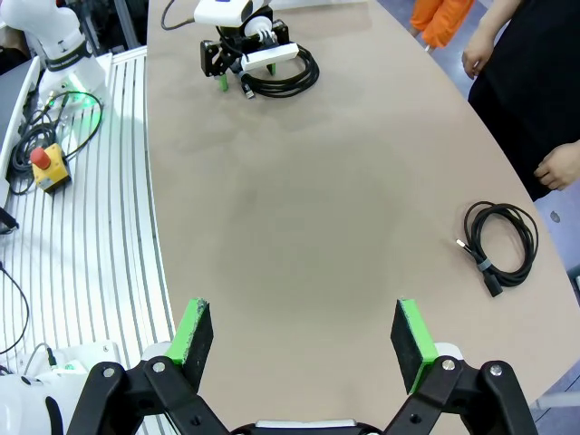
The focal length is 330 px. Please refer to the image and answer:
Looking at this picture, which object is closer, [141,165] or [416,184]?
[416,184]

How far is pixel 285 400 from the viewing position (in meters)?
0.335

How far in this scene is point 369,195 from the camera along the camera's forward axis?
45.1 cm

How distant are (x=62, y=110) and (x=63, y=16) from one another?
25.6 centimetres

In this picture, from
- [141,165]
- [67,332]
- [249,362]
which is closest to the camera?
[249,362]

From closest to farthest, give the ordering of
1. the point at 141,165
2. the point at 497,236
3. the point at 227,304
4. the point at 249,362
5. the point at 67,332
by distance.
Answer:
the point at 249,362 < the point at 227,304 < the point at 497,236 < the point at 67,332 < the point at 141,165

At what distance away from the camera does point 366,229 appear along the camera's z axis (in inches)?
16.87

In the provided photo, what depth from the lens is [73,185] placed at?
0.609m

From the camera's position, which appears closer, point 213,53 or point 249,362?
point 249,362

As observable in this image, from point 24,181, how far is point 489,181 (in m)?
0.998

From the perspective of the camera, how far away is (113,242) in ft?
1.835

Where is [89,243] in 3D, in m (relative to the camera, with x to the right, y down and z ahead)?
(-0.395, 0.036, 0.555)

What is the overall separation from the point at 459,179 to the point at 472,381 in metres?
0.457

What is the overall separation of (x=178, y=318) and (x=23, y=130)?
2.537ft

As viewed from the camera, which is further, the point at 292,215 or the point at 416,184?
the point at 416,184

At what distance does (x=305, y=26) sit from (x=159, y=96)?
357 mm

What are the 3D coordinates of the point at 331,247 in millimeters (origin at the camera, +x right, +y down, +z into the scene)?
(52, 29, 416)

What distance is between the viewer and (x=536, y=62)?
0.509 m

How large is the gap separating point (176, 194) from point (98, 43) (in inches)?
84.25

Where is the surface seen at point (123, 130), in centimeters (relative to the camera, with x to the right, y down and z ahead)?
(-39.2, -22.0, 67.5)

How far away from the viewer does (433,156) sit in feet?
1.603

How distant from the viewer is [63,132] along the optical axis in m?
0.676

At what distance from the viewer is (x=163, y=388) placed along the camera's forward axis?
8.1 cm
